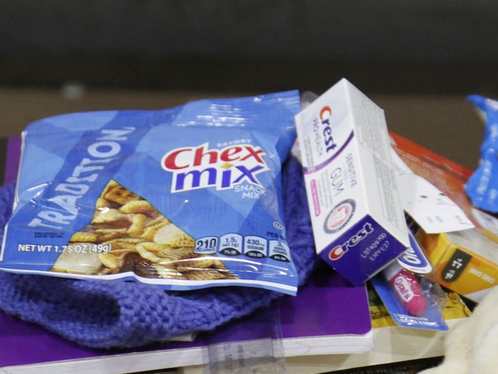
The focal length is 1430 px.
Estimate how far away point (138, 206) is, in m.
0.663
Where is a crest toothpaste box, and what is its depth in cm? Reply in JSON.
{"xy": [351, 184], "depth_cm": 64.2}
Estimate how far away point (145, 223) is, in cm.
65.3
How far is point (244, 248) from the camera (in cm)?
63.6
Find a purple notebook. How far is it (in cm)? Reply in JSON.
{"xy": [63, 361], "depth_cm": 61.8}
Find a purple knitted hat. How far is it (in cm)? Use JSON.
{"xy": [84, 303], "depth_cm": 63.3}
